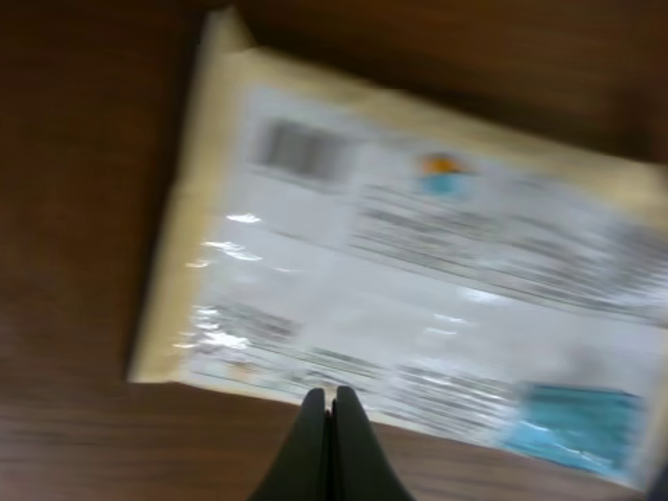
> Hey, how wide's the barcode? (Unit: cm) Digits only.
2.0
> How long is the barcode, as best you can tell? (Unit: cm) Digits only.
3.0
